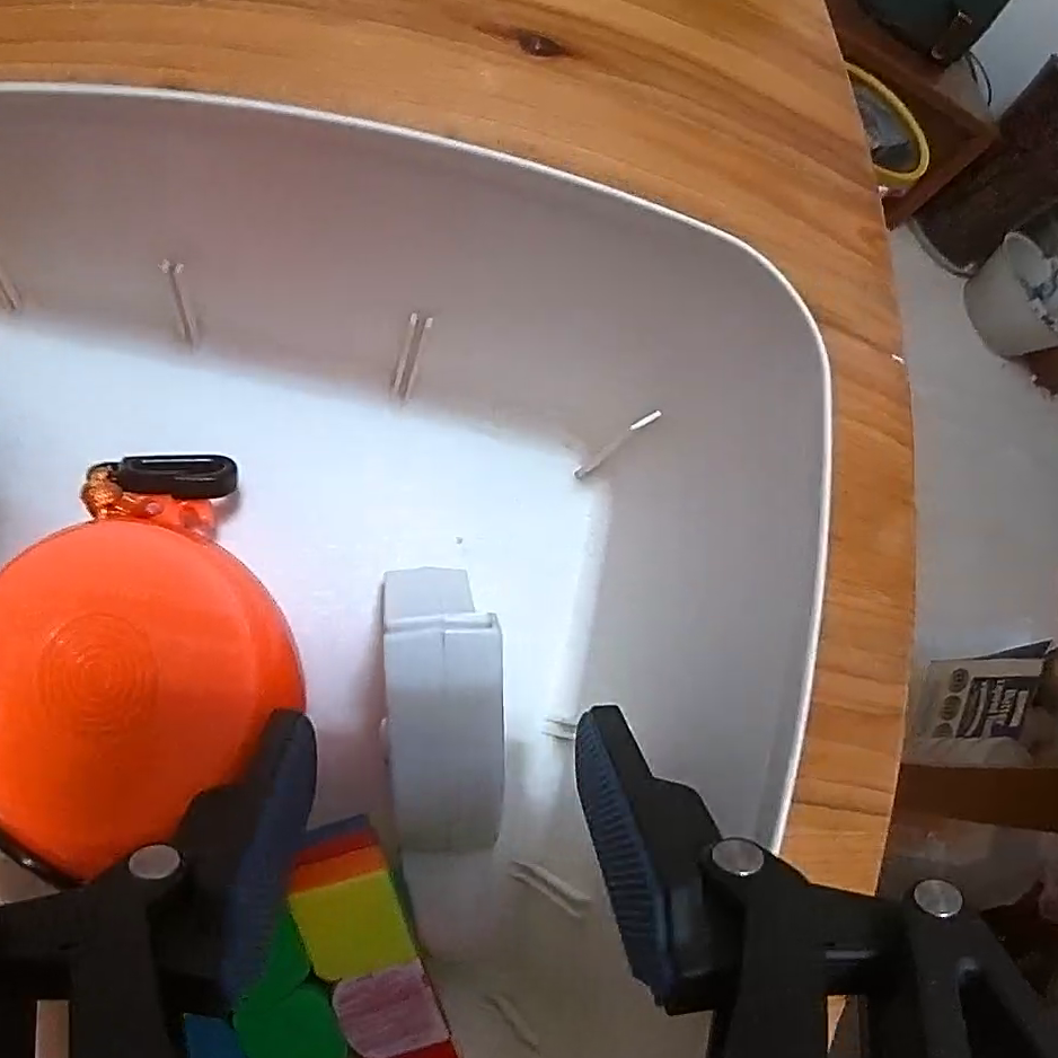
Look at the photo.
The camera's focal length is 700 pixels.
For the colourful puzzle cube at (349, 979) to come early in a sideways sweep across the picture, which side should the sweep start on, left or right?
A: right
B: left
B
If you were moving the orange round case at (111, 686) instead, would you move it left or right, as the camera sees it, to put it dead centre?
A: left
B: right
B
